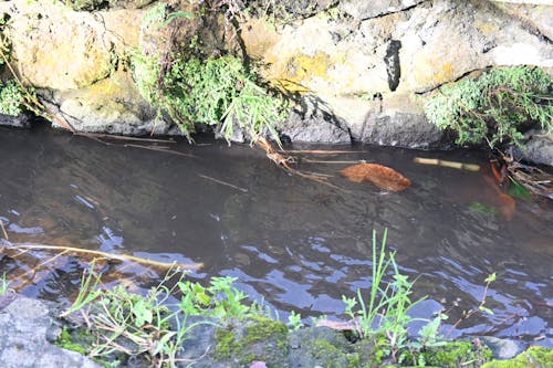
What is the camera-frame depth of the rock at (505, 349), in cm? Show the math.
Edges: (480, 339), (523, 345)
True size across the view ≈ 16.5 cm
Apparent size = √((523 − 480)² + (345 − 339)²) = 43 px
Focal length ≈ 550 px
Distance from the camera = focal length × true size / apparent size = 550 × 16.5 / 43 = 211.0 cm
